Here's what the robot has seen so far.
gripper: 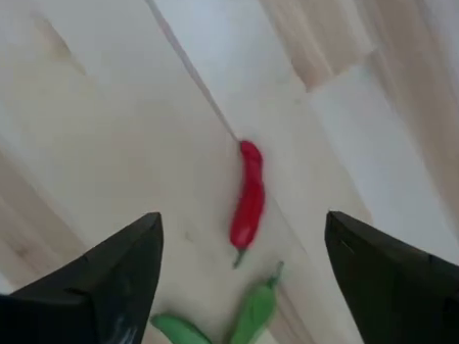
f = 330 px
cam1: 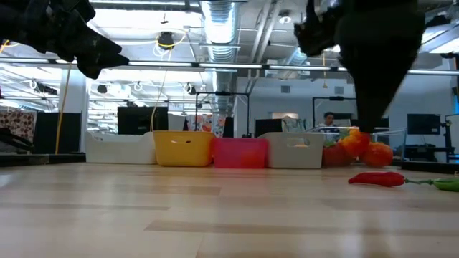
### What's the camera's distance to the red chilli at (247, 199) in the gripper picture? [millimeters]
around 171 millimetres

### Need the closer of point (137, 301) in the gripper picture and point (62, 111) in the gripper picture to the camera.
point (137, 301) in the gripper picture

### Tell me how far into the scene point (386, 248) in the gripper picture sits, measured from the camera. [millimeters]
around 79 millimetres

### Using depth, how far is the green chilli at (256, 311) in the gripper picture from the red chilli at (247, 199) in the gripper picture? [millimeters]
around 65 millimetres

